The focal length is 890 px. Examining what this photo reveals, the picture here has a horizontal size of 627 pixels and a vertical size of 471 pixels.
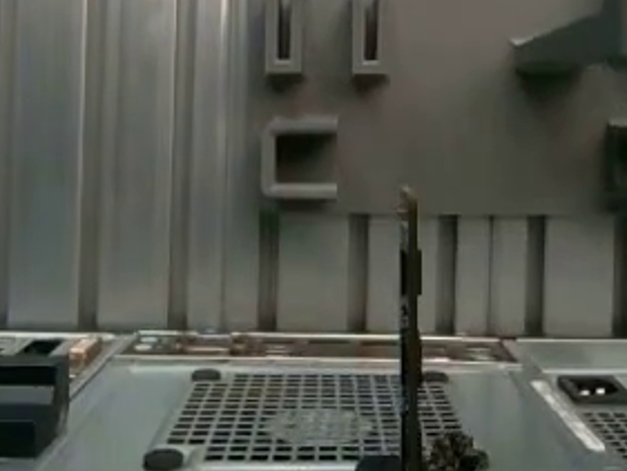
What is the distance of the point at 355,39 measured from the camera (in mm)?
355

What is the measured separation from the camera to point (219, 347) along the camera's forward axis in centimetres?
36.5

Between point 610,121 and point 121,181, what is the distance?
0.708ft

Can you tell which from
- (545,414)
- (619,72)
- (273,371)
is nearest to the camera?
(545,414)

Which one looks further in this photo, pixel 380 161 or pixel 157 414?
pixel 380 161

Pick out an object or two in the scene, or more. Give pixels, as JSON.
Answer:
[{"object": "ram", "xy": [409, 298]}]

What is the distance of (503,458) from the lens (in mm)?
250

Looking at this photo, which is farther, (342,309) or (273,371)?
(342,309)

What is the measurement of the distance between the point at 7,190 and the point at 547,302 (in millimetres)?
243

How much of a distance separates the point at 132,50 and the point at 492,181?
16.8 centimetres

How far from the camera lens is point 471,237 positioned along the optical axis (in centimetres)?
39.2

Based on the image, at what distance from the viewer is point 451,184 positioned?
0.386 m

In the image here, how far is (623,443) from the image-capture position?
271mm

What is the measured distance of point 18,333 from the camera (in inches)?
15.13

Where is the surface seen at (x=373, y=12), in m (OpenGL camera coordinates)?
(0.025, 0.094, -0.365)

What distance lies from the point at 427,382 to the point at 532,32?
160mm

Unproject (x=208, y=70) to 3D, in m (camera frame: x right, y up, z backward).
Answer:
(-0.046, 0.072, -0.385)

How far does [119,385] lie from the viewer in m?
0.317
